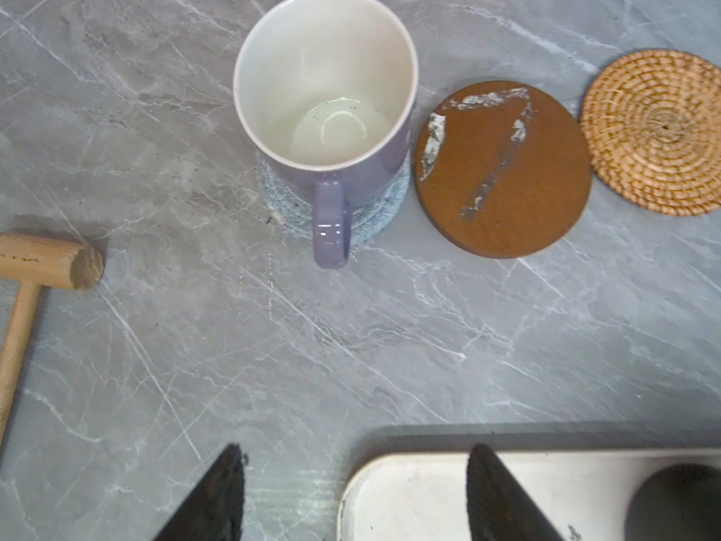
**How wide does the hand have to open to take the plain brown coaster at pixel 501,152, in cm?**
10.8 cm.

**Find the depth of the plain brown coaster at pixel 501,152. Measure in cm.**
25.8 cm.

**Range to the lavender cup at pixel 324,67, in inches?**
9.4 in.

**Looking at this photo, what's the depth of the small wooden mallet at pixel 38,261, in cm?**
25.1 cm.

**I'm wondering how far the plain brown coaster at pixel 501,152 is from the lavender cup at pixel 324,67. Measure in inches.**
4.7 in.

